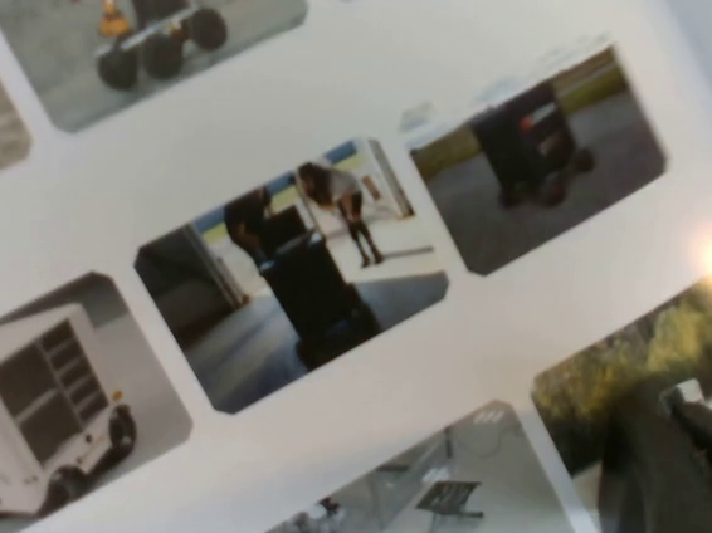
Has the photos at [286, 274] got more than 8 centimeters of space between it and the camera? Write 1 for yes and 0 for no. 1
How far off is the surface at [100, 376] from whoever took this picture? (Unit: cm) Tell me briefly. Looking through the camera, the surface at [100, 376] is about 11.3 centimeters away.
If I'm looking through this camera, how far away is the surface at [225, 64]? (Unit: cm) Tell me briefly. The depth of the surface at [225, 64] is 11.3 centimeters.
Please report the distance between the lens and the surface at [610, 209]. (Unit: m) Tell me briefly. The distance between the lens and the surface at [610, 209] is 0.122 meters.
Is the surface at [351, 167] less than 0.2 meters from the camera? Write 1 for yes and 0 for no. 1
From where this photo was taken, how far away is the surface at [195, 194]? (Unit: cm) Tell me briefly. In camera coordinates, the surface at [195, 194] has a depth of 11.4 centimeters.
